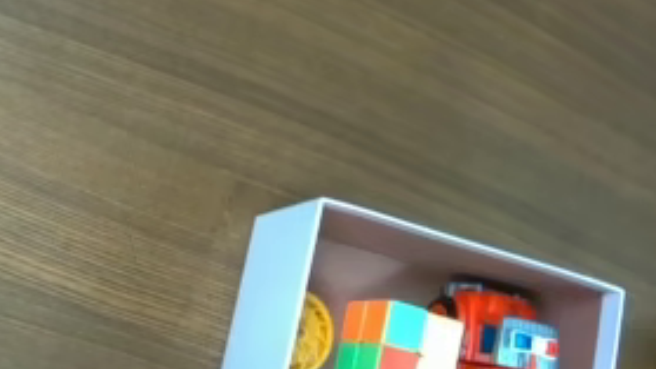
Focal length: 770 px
From the lens, the spot at pixel (457, 153) is about 52 centimetres away.
The Euclidean distance from the spot at pixel (356, 257) to the spot at pixel (551, 146) measures 17 centimetres.
From the spot at pixel (67, 142) to the spot at pixel (457, 153) it is 25 centimetres.
The range from the camera to the spot at pixel (198, 24) is 46 centimetres.
The spot at pixel (356, 257) is at a depth of 48 centimetres.
